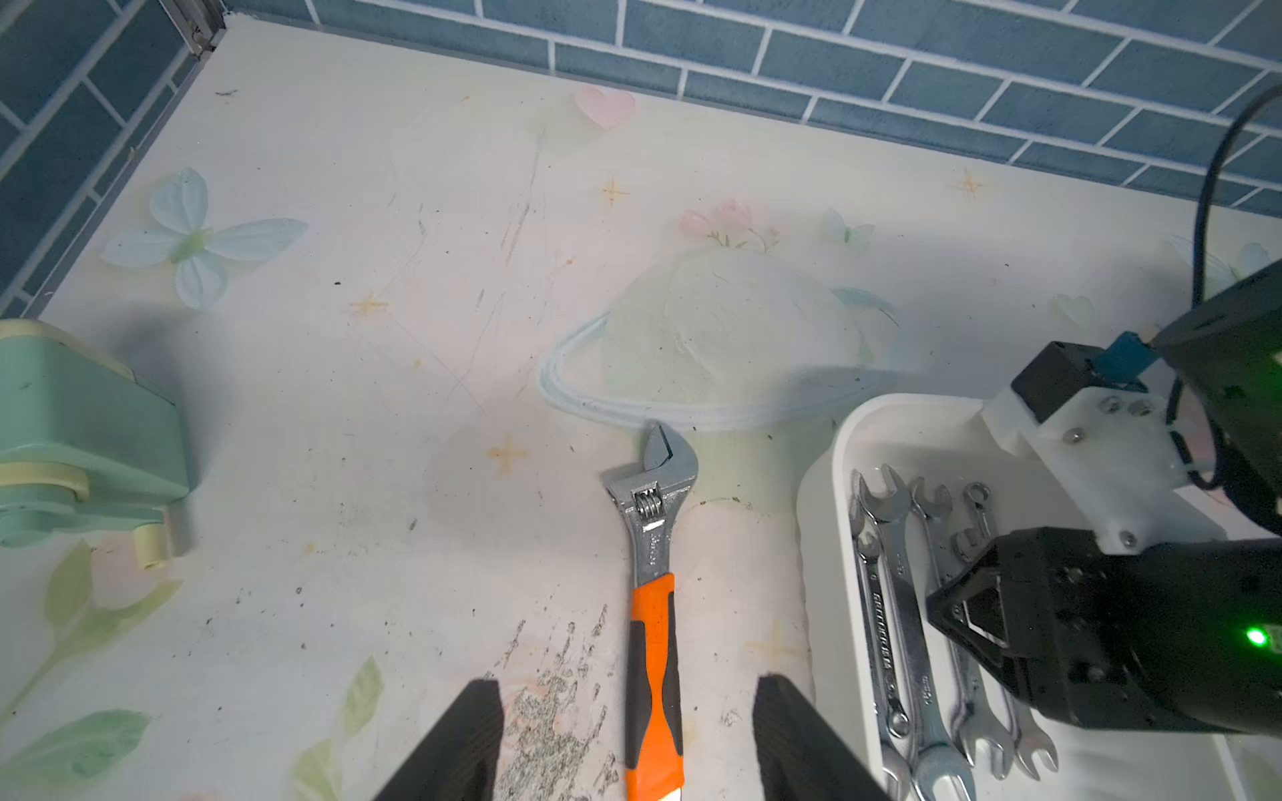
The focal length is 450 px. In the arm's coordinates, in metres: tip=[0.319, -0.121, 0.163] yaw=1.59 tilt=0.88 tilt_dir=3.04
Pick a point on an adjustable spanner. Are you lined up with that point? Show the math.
Adjustable spanner: at (652, 526)
Going straight down, the gripper lands at: (585, 650)
Offset right in the image ~ 0.035 m
Offset up in the image ~ 0.059 m
Image right, in the arm's axes = (cos(yaw), sin(yaw)) = (cos(1.59), sin(1.59)) = (-0.019, 1.000)
Image up, in the arm's axes = (-sin(yaw), cos(yaw)) = (-1.000, -0.019)
Move = offset right * image right + offset up * image up = 0.035 * (-0.019, 1.000) + 0.059 * (-1.000, -0.019) = (-0.060, 0.034) m
New position = tip + move = (0.319, -0.121) + (-0.060, 0.034) = (0.259, -0.087) m
Length of the move = sqrt((-0.060)**2 + 0.034**2) = 0.069 m
Lined up (within 0.02 m)? 0.069 >= 0.02, so no
